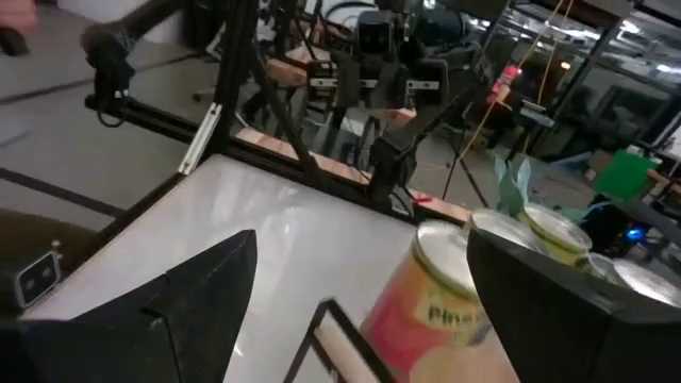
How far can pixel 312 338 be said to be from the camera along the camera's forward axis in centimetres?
25.3

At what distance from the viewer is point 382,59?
44.0 cm

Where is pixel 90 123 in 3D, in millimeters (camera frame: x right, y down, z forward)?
(-1602, -444, 2227)

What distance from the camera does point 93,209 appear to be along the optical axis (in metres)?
1.610

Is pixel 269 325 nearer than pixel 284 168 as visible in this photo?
Yes

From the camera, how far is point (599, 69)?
3232 millimetres

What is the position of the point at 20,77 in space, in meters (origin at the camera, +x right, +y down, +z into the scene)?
(-2.221, -0.808, 2.407)

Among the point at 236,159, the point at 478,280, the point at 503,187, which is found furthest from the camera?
the point at 236,159

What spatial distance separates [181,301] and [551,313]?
74 millimetres

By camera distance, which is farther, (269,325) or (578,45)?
(578,45)

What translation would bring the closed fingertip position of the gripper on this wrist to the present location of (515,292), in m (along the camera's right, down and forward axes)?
(0.033, 0.006, -0.026)

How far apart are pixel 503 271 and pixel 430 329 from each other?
15.6 cm

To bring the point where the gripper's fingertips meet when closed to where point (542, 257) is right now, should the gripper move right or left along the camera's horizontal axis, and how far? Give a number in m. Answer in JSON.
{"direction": "right", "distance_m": 0.040}

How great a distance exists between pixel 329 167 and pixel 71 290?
0.561 meters

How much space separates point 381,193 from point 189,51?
4.073 m

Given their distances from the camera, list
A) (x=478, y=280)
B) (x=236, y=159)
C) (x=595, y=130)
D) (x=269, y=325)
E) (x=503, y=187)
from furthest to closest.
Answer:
1. (x=595, y=130)
2. (x=236, y=159)
3. (x=503, y=187)
4. (x=269, y=325)
5. (x=478, y=280)

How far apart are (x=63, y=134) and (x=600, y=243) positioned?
4.095 metres

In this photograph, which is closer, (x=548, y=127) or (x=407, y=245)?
(x=407, y=245)

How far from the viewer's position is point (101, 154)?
198.6cm

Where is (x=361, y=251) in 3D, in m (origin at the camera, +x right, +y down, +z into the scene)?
(0.042, 0.104, 0.605)

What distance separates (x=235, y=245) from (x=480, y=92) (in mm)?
730

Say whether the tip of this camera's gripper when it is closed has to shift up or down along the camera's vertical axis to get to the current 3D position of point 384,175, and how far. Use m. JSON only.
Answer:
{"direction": "up", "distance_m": 0.054}

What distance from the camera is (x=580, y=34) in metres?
3.119

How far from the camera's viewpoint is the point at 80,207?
1593 mm

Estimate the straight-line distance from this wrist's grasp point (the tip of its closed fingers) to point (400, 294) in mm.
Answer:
142

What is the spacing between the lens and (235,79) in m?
0.648

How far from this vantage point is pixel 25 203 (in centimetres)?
149.1
